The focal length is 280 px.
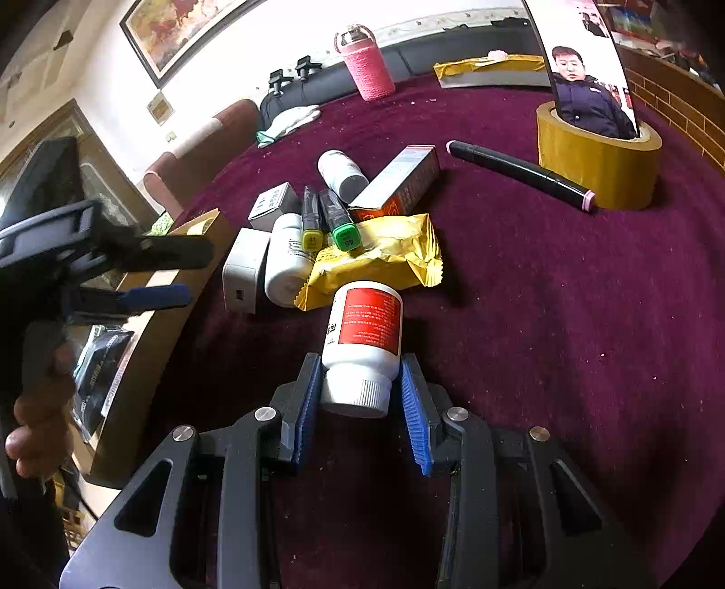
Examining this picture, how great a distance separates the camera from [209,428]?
0.144 metres

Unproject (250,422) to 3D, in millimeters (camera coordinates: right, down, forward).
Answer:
(-33, 38, 73)

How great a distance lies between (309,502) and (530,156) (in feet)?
0.955

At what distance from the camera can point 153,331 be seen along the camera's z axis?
0.178 meters

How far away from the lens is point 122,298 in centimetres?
14.8

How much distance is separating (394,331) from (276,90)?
72.73 inches

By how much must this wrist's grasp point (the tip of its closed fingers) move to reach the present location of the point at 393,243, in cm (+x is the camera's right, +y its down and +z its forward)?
(1.6, -6.3, 1.0)

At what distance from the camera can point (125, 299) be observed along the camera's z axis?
15.0 centimetres

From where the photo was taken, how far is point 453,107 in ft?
1.035

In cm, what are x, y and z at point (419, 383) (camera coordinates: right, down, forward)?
(2.1, 3.1, 9.4)

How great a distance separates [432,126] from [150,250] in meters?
0.326

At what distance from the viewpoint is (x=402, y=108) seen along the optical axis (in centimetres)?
38.1

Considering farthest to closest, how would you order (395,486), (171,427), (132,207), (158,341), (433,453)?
(132,207) > (158,341) > (171,427) > (395,486) > (433,453)

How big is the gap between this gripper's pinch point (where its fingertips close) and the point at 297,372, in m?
0.041

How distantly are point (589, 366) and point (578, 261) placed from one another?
0.204 feet

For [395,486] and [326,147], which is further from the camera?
[326,147]

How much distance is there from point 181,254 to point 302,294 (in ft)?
0.234

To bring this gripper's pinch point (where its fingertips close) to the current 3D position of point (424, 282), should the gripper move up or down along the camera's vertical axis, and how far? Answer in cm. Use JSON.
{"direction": "up", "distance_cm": 4.3}

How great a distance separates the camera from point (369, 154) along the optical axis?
295 millimetres

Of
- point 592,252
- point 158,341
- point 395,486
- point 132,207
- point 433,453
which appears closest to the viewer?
point 433,453

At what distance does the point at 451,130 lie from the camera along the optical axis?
0.879 ft

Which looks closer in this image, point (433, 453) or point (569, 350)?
point (433, 453)

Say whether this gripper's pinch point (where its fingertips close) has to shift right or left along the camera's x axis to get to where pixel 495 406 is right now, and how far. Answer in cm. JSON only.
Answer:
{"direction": "right", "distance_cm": 5.4}

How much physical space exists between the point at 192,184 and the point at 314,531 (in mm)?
1634

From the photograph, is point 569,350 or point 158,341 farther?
point 158,341

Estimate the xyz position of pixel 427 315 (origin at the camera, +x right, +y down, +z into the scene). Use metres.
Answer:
(0.035, 0.010, 0.139)

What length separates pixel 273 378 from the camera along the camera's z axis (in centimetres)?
15.2
